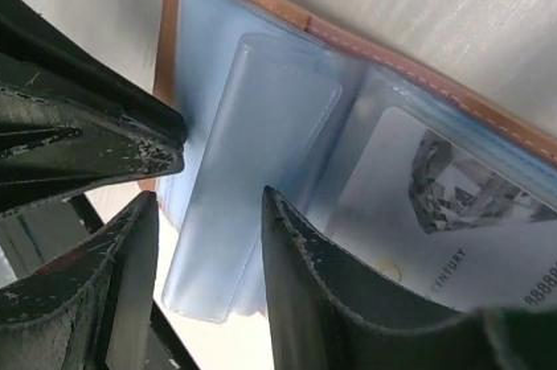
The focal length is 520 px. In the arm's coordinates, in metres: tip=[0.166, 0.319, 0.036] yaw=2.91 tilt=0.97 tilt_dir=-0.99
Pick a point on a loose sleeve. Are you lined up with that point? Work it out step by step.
Loose sleeve: pixel (263, 153)
Where the gripper would land if it went straight down: (230, 194)
Offset right in the picture ~ 0.009 m
Offset up in the picture ~ 0.013 m
Picture right, in the arm's axes = (cos(yaw), sin(yaw)) = (cos(2.91), sin(2.91)) = (-0.973, 0.230)
Picture up, in the arm's axes = (-sin(yaw), cos(yaw)) = (-0.230, -0.973)
Move = offset right * picture right + offset up * picture up = 0.009 * (-0.973, 0.230) + 0.013 * (-0.230, -0.973) = (-0.012, -0.011) m
New position = tip + move = (0.166, 0.319) + (-0.012, -0.011) = (0.154, 0.308) m
Distance to move = sqrt((-0.012)**2 + (-0.011)**2) = 0.016 m
Lined up (within 0.02 m)? 0.016 < 0.02, so yes
